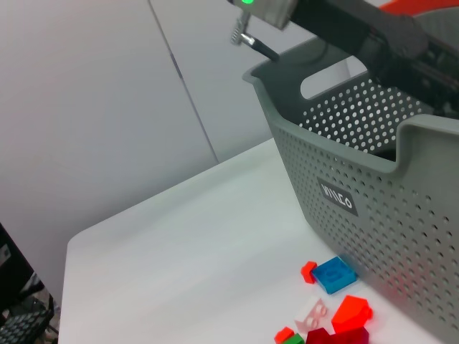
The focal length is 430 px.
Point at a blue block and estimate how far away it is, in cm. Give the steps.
Position in the image: (333, 275)
Edges: (327, 262), (342, 288)
Span in the image = sqrt((342 - 327)**2 + (288 - 262)**2) = 30 px
True span ~ 3.1 cm
Depth = focal length * true span / span in the image = 430 * 3.1 / 30 = 44.4 cm
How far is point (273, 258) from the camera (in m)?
0.500
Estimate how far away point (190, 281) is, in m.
0.522
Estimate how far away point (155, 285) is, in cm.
54.3
